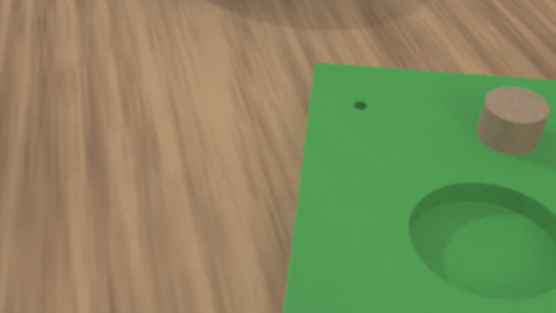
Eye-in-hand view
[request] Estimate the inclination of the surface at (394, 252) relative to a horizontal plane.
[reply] 0 degrees
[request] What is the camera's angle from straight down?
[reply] 51 degrees
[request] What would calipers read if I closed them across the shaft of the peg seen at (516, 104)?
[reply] 2.0 centimeters
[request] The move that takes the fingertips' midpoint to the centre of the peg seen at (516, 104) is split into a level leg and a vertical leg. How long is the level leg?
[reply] 14.7 centimeters
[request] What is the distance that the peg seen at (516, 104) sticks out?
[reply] 1.2 centimeters
